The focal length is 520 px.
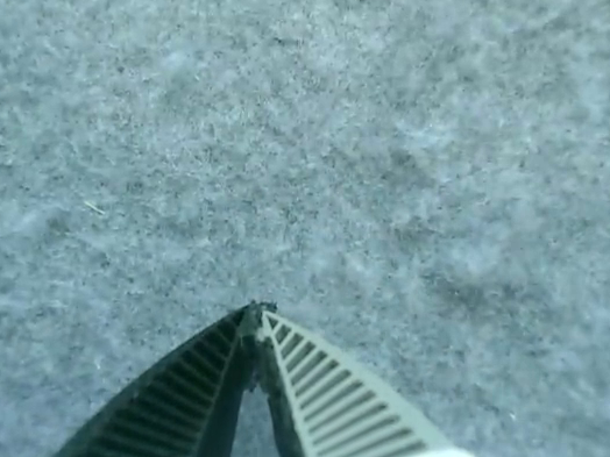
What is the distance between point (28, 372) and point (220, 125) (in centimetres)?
8.4

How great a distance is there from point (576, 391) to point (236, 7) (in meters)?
0.139

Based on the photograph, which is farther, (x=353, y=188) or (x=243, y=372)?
(x=353, y=188)

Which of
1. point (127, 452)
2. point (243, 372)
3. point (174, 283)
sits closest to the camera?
point (127, 452)

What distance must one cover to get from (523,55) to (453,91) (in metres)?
0.022

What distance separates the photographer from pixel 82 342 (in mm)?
137

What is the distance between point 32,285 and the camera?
0.139 m

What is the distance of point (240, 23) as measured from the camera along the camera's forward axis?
0.151m

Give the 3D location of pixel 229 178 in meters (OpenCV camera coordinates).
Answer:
(-0.021, -0.014, 0.145)

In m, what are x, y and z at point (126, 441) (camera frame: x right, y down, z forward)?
(-0.029, 0.034, 0.083)

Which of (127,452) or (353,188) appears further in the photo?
(353,188)

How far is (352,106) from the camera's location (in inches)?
5.82

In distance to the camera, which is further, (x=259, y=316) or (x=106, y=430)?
(x=259, y=316)

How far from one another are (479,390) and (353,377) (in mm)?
52

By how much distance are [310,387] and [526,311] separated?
2.79 inches

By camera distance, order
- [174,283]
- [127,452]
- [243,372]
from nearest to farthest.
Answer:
[127,452] → [243,372] → [174,283]

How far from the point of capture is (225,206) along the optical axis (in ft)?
0.470

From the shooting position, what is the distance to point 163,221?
0.468ft

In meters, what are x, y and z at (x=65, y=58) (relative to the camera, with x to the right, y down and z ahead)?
(-0.068, -0.049, 0.149)

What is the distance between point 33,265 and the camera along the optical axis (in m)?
0.140

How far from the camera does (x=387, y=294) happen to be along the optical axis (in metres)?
0.140

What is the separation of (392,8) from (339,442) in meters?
0.120

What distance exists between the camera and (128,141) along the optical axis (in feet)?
0.479
